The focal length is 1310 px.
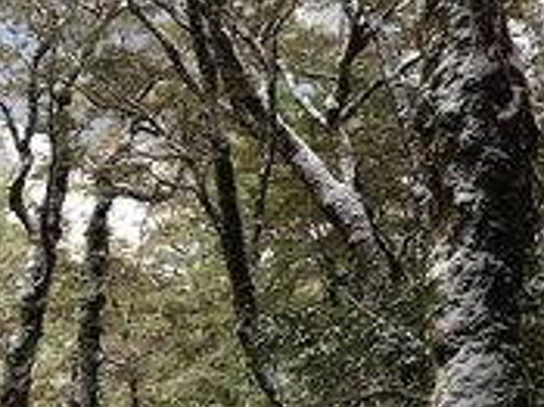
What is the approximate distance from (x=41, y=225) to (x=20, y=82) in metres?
2.87

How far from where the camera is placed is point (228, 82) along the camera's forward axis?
12.0 meters

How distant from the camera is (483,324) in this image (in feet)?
15.3

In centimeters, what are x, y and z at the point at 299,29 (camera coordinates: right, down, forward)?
(45, -258, 1948)

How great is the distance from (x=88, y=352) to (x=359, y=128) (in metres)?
4.77

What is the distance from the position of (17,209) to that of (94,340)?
213cm

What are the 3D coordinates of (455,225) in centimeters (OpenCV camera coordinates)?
(69, 8, 482)

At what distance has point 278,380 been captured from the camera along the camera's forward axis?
430 inches

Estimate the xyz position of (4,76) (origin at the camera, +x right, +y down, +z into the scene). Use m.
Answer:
(-3.54, -1.72, 18.15)

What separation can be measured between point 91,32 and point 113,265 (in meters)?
6.49

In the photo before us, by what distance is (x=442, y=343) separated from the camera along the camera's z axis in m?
4.71

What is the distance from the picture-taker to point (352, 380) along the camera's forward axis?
357 inches

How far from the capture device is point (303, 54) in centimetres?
1907

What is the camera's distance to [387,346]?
8361 mm

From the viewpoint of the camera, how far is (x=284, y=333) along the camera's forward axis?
10098 mm

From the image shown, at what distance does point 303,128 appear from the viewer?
58.7 ft

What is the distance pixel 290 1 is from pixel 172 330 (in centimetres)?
1000

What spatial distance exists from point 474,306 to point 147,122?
11.4 metres
